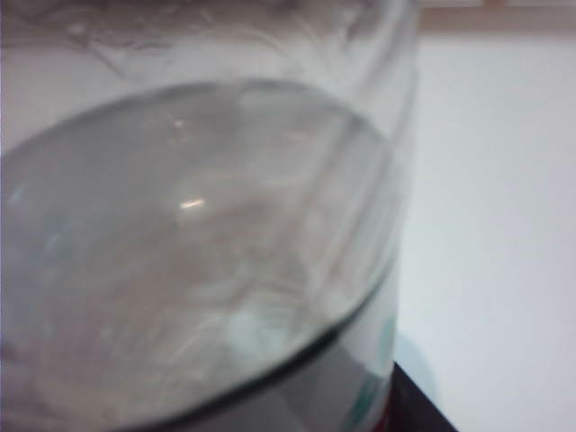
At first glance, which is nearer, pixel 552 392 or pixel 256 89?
pixel 552 392

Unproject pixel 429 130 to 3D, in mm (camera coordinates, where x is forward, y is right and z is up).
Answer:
(283, 94, 58)

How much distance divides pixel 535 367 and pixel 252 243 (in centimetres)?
14.4

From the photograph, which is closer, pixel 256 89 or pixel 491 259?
pixel 491 259

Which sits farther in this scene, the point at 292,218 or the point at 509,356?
the point at 292,218

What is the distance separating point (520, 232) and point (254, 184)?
0.15 m

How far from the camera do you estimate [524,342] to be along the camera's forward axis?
16.7 cm

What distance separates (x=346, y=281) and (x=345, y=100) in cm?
18.0

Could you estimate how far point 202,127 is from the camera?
31.6cm

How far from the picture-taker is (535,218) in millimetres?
213

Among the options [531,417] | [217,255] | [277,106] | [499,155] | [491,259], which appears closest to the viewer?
[531,417]

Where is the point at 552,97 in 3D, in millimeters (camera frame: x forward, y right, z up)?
(291, 184, 83)

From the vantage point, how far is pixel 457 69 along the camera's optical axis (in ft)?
1.12

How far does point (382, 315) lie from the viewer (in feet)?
0.62

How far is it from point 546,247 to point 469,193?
50 mm

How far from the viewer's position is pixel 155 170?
0.28m

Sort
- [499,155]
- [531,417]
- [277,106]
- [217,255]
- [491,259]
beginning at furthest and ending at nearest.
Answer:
1. [277,106]
2. [499,155]
3. [217,255]
4. [491,259]
5. [531,417]

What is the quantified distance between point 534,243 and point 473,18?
12.01 inches

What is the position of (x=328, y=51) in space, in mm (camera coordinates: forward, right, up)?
(391, 33, 155)

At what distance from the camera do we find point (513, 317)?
0.18 m

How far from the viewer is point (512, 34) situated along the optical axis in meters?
0.38

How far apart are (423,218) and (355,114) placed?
0.12 metres

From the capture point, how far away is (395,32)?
16.05 inches
